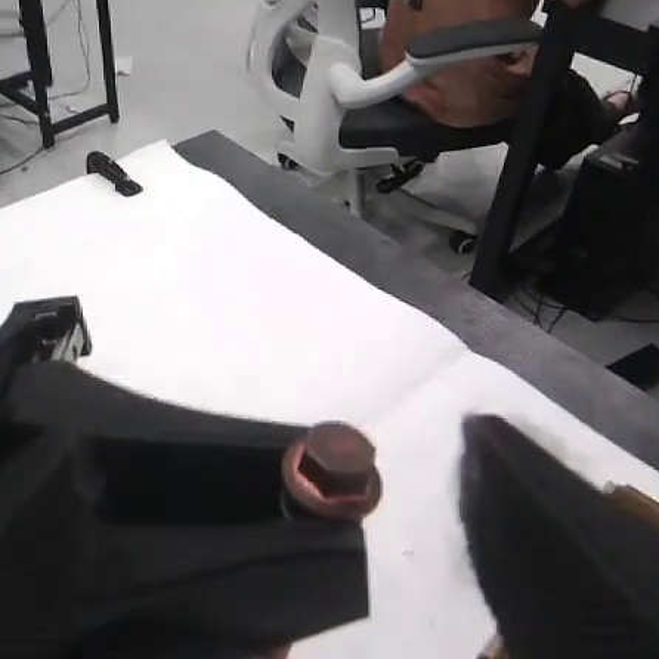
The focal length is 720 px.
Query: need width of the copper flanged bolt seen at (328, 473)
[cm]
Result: 2.0 cm
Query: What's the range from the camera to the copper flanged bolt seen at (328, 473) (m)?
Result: 0.144 m
